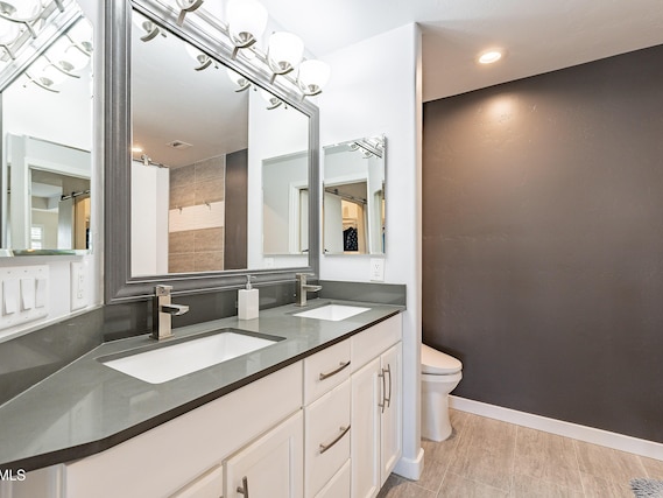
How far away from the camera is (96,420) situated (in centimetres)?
53

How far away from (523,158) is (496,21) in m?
0.92

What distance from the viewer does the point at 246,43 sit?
1360 mm

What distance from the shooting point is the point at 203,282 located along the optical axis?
1334 mm

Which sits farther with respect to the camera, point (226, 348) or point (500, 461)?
point (500, 461)

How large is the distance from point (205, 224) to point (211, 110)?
1.78 ft

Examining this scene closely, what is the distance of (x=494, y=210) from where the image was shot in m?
2.41

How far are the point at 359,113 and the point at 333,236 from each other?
763 millimetres

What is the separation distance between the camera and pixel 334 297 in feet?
6.63

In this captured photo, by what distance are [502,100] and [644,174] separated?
3.20ft

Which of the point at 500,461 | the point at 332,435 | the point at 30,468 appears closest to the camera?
the point at 30,468

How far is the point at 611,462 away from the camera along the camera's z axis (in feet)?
6.30

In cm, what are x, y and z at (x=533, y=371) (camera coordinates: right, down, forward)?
(138, 84, 229)

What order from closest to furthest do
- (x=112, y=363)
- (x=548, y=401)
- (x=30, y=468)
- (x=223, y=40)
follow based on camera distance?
(x=30, y=468) → (x=112, y=363) → (x=223, y=40) → (x=548, y=401)

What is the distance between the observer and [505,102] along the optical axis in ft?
7.91

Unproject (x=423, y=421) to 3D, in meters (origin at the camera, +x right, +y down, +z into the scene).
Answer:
(0.59, 1.13, 2.13)

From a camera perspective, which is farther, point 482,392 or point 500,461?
point 482,392

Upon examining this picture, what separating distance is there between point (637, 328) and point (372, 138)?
1963mm

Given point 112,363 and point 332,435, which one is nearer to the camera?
point 112,363

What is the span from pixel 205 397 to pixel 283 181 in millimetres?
1449

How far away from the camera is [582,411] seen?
216 cm

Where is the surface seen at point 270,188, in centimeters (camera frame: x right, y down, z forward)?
(-36, -35, 183)

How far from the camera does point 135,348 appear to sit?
0.93m
